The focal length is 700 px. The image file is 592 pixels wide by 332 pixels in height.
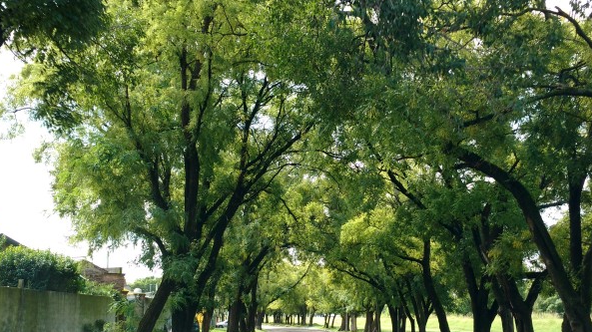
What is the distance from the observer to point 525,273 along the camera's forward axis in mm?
18273

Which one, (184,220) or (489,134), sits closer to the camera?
(489,134)

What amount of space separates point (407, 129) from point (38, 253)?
1758 centimetres

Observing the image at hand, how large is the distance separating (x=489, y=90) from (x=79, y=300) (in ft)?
67.5

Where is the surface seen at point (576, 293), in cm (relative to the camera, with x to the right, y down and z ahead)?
(591, 269, 1436)

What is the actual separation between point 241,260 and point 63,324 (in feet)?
44.7

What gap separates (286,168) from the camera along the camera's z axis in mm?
29564

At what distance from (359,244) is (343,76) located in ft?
62.2

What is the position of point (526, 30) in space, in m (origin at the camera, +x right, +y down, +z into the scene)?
(3.83, -2.25, 11.60)

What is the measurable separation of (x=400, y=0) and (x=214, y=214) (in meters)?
18.8

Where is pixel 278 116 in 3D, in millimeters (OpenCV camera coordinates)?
(-540, -1514, 21491)

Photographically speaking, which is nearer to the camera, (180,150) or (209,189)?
(180,150)

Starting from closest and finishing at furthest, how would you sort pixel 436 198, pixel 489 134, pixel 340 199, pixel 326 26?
pixel 326 26, pixel 489 134, pixel 436 198, pixel 340 199

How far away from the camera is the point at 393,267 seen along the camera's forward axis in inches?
1310

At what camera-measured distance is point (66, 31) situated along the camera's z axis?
8.41 meters

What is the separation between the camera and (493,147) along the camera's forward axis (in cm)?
1393

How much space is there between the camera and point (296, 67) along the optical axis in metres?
12.1

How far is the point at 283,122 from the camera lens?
71.3ft

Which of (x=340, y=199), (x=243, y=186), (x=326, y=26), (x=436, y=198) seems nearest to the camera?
(x=326, y=26)

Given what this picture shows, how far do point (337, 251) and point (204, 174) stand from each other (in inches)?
503

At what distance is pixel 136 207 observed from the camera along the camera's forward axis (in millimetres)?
20460

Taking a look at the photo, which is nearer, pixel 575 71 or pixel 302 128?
pixel 575 71

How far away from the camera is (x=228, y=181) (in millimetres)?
23185
